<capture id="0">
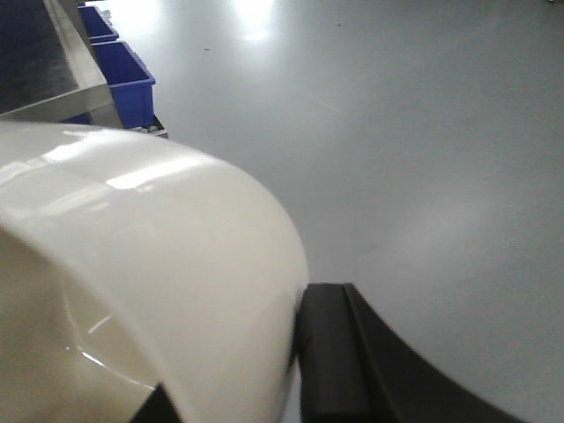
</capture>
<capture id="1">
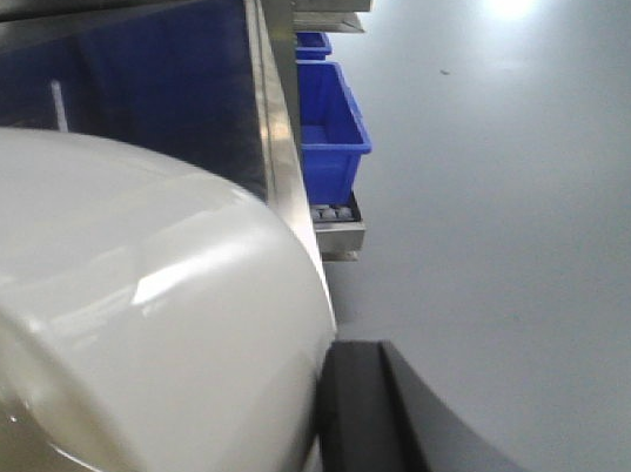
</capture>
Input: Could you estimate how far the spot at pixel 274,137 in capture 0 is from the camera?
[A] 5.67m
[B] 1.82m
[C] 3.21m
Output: B
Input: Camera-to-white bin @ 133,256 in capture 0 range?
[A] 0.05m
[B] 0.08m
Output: B
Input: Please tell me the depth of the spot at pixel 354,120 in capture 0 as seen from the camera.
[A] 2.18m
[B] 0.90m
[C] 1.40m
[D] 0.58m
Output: C
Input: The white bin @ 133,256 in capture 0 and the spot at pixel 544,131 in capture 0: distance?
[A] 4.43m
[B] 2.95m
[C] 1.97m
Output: C
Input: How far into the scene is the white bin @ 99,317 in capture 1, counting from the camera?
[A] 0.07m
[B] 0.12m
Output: A
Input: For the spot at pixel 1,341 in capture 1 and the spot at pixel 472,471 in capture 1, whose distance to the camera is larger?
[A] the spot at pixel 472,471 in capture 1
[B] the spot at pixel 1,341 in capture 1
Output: B
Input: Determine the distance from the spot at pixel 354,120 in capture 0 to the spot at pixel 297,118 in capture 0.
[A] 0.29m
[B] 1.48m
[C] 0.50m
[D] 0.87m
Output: C
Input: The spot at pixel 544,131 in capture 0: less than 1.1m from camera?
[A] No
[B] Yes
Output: A
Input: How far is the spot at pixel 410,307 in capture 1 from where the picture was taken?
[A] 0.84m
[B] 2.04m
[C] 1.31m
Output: C
